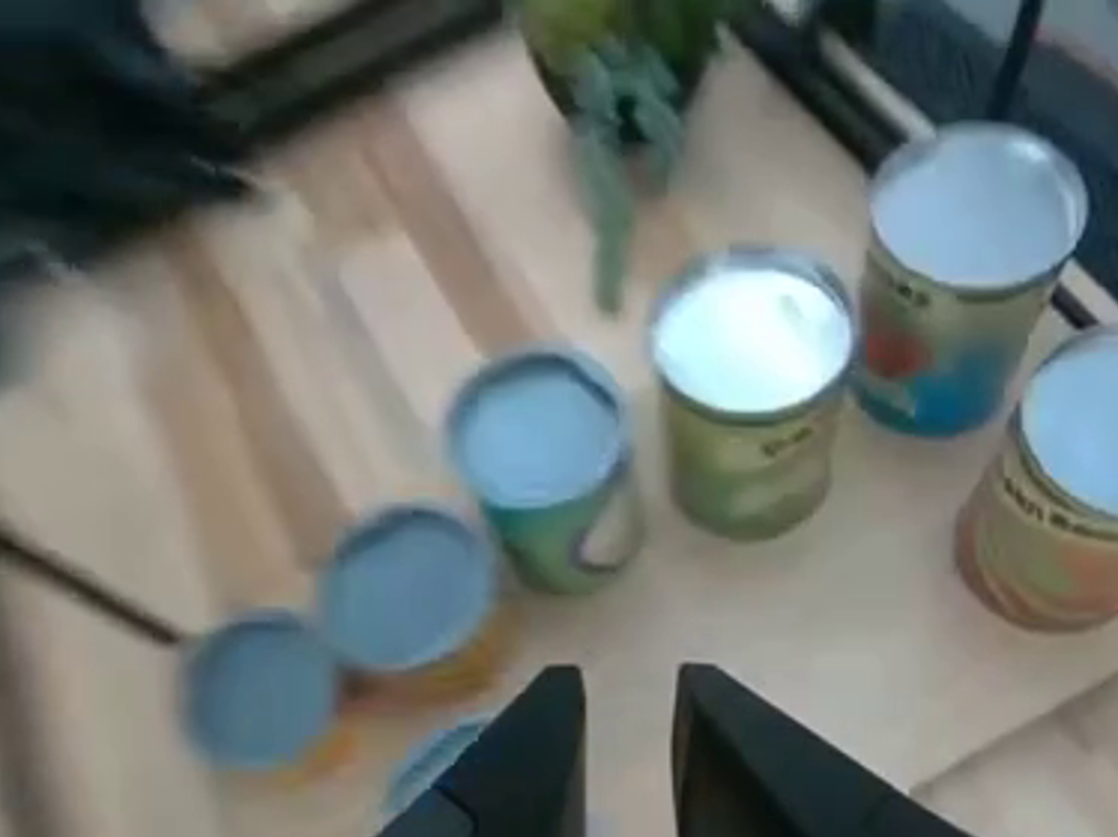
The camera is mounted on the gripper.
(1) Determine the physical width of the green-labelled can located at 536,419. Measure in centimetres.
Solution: Just about 5.5 centimetres.
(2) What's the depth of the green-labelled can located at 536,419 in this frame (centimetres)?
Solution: That's 34.7 centimetres.
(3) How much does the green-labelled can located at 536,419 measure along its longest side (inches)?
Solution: I make the green-labelled can located at 536,419 about 3.7 inches.
